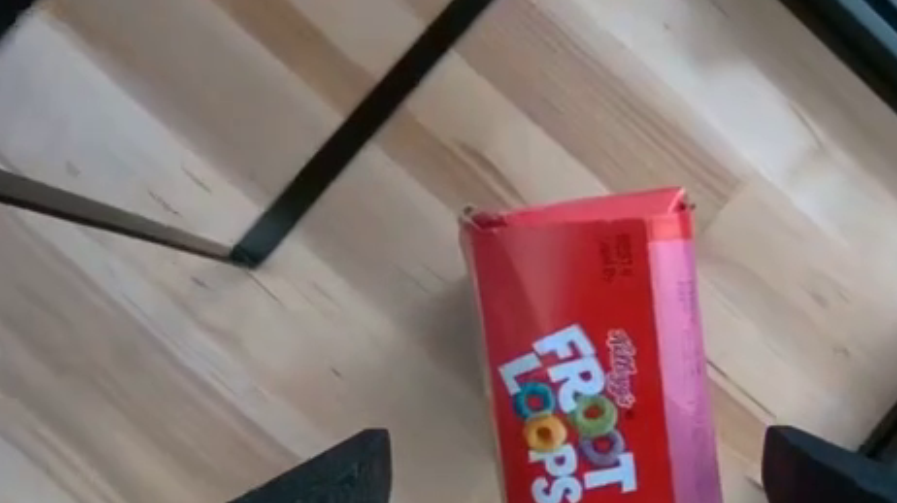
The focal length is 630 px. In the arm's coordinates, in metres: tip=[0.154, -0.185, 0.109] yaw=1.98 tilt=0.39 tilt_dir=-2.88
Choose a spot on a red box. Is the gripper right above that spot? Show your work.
Red box: pixel (583, 263)
Spot straight below the gripper: (585, 451)
Error right in the picture ≈ -0.001 m
Error up in the picture ≈ 0.032 m
Picture right, in the arm's axes = (cos(yaw), sin(yaw)) = (cos(1.98), sin(1.98)) = (-0.398, 0.917)
Picture up, in the arm's axes = (-sin(yaw), cos(yaw)) = (-0.917, -0.398)
Move = error right × picture right + error up × picture up = -0.001 × (-0.398, 0.917) + 0.032 × (-0.917, -0.398) = (-0.029, -0.014) m
New position = tip + move = (0.154, -0.185) + (-0.029, -0.014) = (0.125, -0.199) m
Distance to move = √((-0.029)² + (-0.014)²) = 0.032 m
Lined up (within 0.02 m)? 0.032 ≥ 0.02, so no
